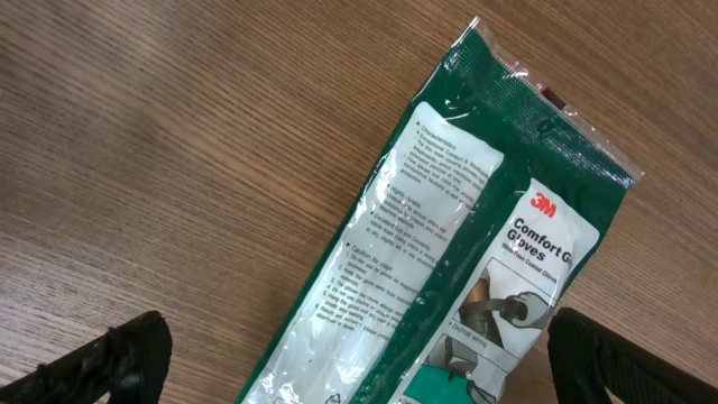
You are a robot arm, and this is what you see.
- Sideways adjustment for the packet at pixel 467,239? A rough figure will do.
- Something like 6 cm to the right.
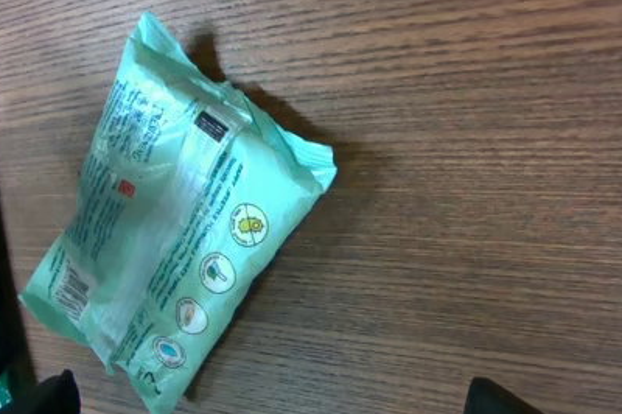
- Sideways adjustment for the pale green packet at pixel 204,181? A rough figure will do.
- Something like 2 cm to the left.
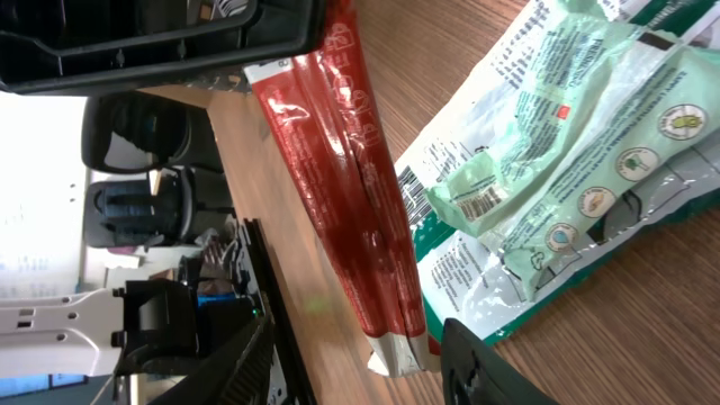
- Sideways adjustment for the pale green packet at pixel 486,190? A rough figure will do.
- Something like 6 cm to the right.
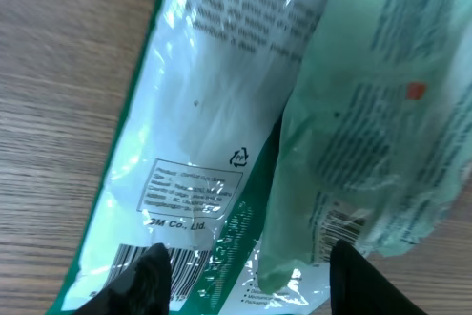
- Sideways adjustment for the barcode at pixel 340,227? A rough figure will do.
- Something like 3 cm to the right.
